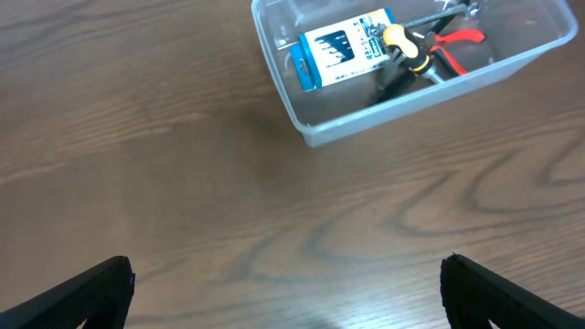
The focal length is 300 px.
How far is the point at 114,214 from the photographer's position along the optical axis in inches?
15.86

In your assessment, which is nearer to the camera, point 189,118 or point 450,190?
point 450,190

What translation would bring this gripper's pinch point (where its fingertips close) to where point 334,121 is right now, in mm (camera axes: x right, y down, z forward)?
(42, -79, 211)

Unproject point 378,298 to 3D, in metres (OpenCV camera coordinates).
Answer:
(0.101, 0.159, 0.352)

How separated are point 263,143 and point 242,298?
20.1 cm

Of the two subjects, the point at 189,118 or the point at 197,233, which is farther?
the point at 189,118

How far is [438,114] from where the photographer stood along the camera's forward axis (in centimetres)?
39.8

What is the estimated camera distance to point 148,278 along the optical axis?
14.94 inches

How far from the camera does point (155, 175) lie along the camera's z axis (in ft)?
1.35

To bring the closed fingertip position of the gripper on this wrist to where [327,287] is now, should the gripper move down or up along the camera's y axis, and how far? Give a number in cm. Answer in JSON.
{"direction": "down", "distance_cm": 11.5}

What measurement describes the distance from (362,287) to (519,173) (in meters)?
0.25

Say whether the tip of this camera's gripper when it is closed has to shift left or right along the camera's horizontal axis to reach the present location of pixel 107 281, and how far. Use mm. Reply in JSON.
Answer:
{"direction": "left", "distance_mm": 46}

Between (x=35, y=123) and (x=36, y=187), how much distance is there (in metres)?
0.10

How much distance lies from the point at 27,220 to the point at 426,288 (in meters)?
0.54

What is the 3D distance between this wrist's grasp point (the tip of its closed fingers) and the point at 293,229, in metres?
0.29

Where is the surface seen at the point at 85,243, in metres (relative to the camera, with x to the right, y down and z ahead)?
(-0.282, 0.106, 0.397)

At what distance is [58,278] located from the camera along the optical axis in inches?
15.29

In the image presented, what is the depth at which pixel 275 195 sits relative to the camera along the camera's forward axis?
0.39 m

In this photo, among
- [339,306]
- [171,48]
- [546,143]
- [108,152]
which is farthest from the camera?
[171,48]

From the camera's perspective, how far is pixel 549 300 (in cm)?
33.7

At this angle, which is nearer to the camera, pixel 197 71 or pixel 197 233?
pixel 197 233

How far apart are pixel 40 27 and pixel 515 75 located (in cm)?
73.7

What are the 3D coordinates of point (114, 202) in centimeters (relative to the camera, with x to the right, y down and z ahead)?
(-24.8, 5.1, 40.7)

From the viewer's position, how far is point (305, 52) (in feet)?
1.33

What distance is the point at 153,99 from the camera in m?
0.44

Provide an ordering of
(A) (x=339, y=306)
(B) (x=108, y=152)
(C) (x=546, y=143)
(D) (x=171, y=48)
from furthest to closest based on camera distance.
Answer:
(D) (x=171, y=48) → (B) (x=108, y=152) → (C) (x=546, y=143) → (A) (x=339, y=306)

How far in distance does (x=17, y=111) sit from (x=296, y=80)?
433mm
